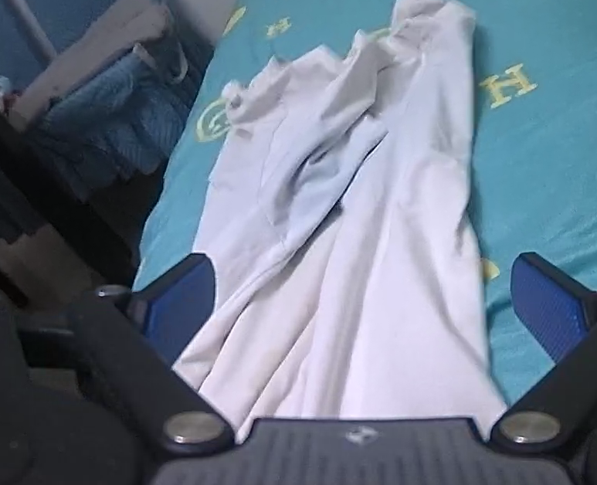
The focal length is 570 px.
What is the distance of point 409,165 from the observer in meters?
0.398

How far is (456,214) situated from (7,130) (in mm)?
756

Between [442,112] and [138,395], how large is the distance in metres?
0.395

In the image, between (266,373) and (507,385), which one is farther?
(266,373)

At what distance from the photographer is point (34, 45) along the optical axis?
53.84 inches

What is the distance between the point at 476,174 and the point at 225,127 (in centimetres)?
35.4

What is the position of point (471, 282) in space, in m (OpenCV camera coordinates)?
(0.097, 0.025, 0.317)

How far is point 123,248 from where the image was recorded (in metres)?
1.061

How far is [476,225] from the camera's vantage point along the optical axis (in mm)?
366

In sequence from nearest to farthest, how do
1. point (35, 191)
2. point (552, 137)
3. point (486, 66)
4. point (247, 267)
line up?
1. point (552, 137)
2. point (247, 267)
3. point (486, 66)
4. point (35, 191)

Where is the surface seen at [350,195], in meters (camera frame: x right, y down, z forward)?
(0.039, -0.035, 0.428)

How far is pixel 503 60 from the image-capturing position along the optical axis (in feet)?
1.557

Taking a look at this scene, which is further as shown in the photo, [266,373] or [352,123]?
[352,123]

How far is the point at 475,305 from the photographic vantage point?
30.6cm

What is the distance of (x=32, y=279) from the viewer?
5.026ft

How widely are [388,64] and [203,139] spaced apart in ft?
0.870

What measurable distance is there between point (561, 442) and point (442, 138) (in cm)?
37.2

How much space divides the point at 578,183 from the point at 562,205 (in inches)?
0.85

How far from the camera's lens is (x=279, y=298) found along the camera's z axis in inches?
15.85

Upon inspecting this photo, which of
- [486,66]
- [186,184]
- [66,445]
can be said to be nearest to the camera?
[66,445]

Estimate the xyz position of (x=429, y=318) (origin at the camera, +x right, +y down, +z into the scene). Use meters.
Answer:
(0.070, 0.043, 0.308)

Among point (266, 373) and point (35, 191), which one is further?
point (35, 191)

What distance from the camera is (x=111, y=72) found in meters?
1.009
